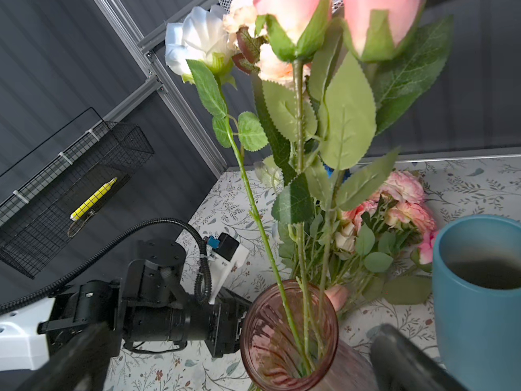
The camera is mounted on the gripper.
Lateral alignment with the blue cylindrical pot at (495, 327): which direction should the gripper move?
right
Quick check: if the gripper pushes 20 centimeters straight ahead, do the fingertips go beyond the blue cylindrical pot at (495, 327)? (Y/N)
Y
